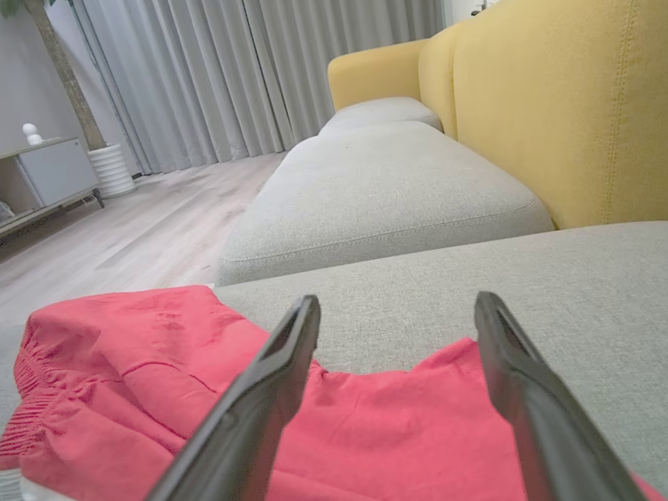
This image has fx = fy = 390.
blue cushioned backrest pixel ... No blue cushioned backrest in view
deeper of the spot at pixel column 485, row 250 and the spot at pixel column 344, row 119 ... The spot at pixel column 344, row 119
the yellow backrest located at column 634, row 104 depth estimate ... 0.4 meters
